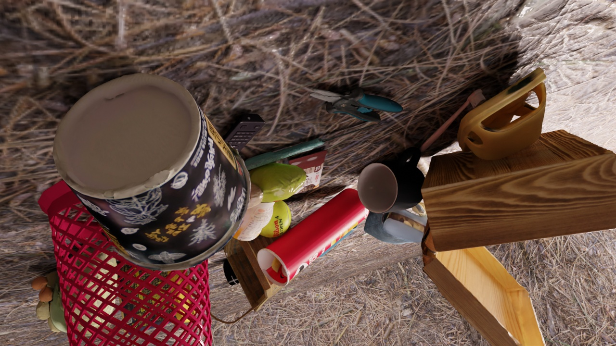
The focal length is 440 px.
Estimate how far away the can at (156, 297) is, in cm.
79.2
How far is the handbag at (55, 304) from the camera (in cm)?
67.9
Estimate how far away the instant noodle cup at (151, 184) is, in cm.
35.3
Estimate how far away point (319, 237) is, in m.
0.733
